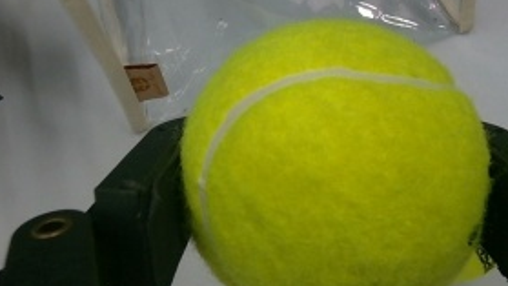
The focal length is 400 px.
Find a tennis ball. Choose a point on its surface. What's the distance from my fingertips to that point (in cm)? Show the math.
Where the fingertips would meet: pixel (323, 150), depth ~ 11.2 cm
Tennis ball: pixel (334, 152), depth ~ 6.7 cm
Forward = object depth - fingertip depth = 6.7 - 11.2 = -4.5 cm
Right of the fingertips ~ -0.2 cm
Down from the fingertips ~ -0.3 cm
Total distance = sqrt(forward**2 + right**2 + down**2) = sqrt((-4.5)**2 + (-0.2)**2 + (-0.3)**2) = 4.5 cm
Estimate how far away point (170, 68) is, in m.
0.278
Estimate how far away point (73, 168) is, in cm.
24.5
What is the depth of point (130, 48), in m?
0.287
